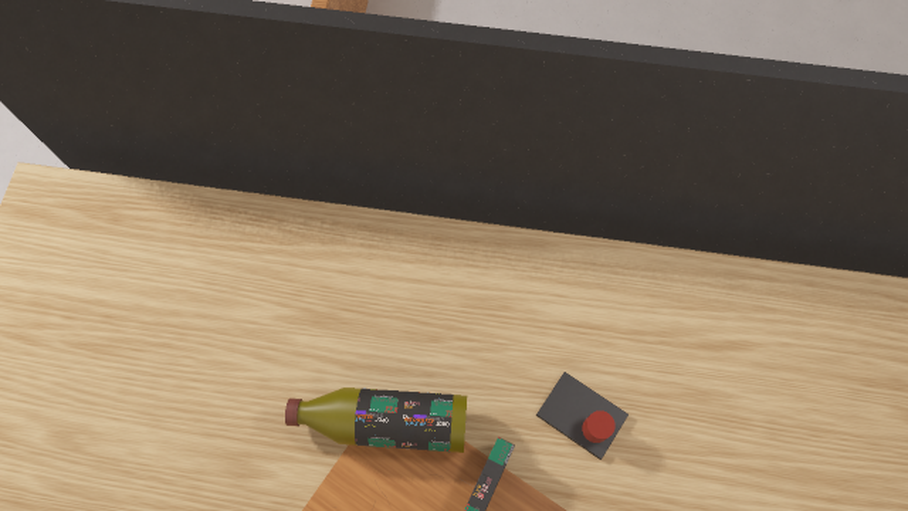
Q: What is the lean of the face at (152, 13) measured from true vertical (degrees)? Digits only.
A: 1
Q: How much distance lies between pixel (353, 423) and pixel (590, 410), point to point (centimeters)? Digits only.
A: 27
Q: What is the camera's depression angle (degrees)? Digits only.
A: 68
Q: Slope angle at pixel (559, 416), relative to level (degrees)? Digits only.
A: 0
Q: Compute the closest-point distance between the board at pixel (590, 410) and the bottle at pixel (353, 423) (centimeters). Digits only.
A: 8
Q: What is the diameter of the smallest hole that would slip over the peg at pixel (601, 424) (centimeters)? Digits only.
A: 3
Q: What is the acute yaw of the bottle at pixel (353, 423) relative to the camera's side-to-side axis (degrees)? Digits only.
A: 4
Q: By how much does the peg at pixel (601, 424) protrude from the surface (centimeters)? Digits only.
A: 3
